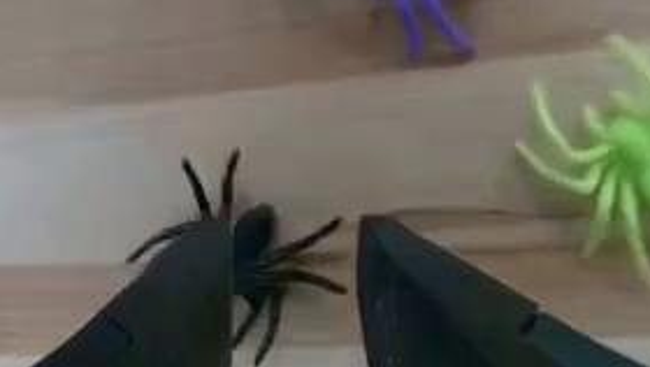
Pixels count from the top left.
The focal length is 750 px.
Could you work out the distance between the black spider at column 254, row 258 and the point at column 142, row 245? 0.7 in.
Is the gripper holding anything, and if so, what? Nothing clearly held; the jaws are open
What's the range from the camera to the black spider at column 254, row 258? 4.8 in.
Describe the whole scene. Two dark gripper jaws reach in from the bottom of the view over a light brown, wood-grained surface. A black toy spider lies partly hidden behind the left jaw, and a bright green toy spider is cut off by the right edge. At the top edge, only the purple legs of another toy can be seen.
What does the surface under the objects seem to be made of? It seems to be made of wood, or something with a wood-grain look.
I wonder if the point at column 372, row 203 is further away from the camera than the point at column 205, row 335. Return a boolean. True
